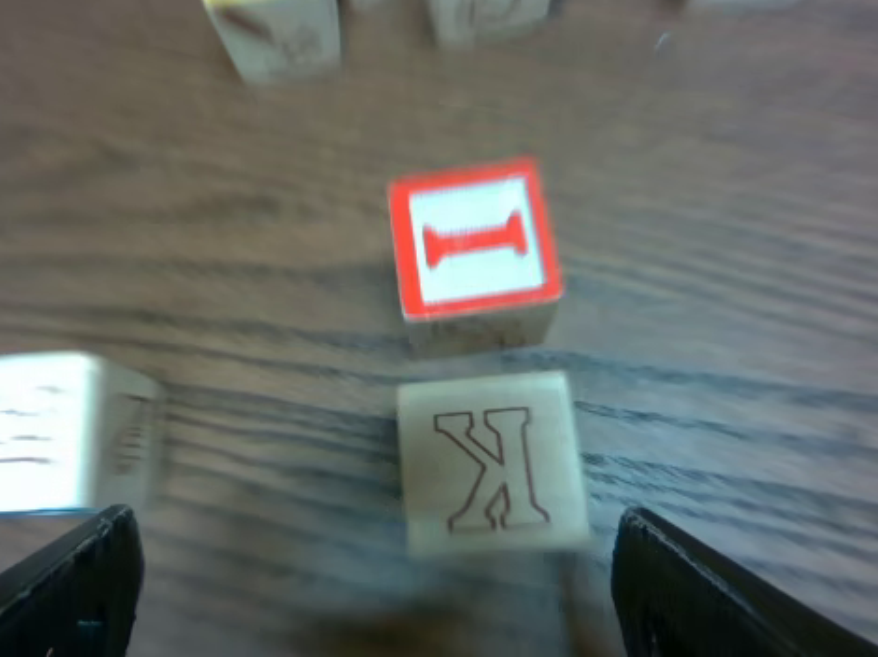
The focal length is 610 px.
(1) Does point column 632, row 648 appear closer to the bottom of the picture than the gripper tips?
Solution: Yes.
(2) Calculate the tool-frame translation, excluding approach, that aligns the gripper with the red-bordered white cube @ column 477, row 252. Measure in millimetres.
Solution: It's 19 millimetres to the right and 35 millimetres up.
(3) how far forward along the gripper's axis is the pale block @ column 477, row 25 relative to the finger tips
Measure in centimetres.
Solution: That'd be 10.6 centimetres.
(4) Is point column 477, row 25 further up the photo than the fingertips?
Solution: Yes.
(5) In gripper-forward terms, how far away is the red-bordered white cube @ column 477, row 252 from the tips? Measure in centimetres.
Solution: 3.7 centimetres.
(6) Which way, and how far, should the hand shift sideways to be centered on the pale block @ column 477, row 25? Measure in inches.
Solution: Should be 1.1 inches to the right.
